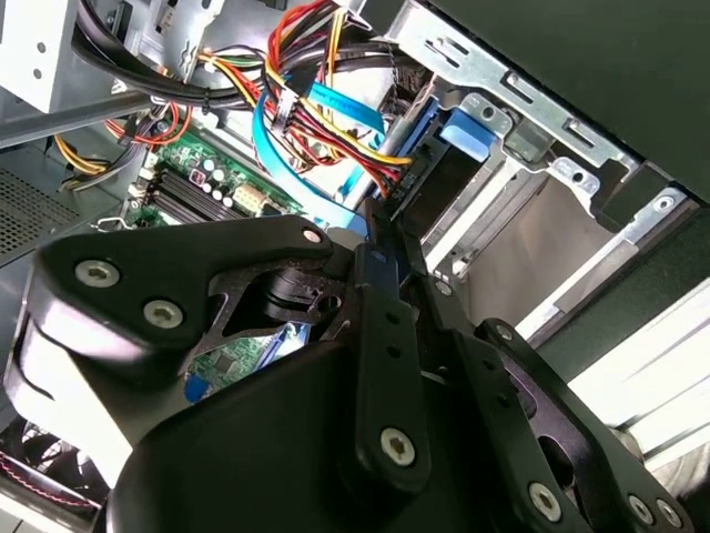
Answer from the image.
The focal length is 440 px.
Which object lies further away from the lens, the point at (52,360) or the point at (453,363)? point at (453,363)
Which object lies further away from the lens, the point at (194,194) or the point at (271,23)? point at (194,194)
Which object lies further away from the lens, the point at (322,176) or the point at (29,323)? point at (322,176)
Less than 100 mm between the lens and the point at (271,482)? yes
